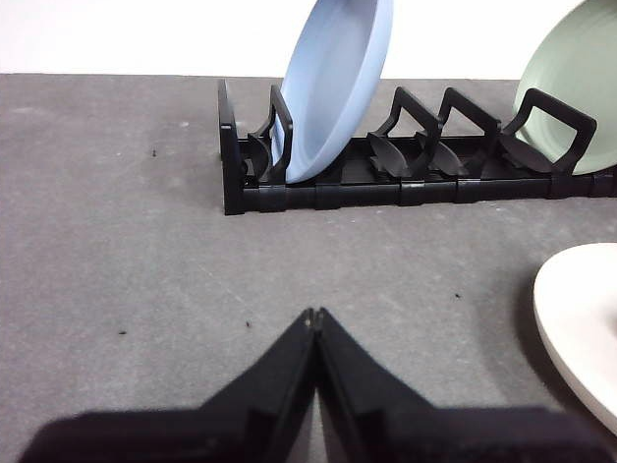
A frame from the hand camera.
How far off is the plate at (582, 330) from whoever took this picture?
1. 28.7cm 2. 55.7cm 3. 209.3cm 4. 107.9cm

1

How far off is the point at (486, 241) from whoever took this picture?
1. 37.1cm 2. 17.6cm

1

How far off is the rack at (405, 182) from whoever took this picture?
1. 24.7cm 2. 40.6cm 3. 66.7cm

2

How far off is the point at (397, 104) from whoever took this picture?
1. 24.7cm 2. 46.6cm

2

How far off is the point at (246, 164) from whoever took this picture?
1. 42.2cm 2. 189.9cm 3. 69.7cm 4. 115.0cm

1

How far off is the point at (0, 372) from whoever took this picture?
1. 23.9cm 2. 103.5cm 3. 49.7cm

1

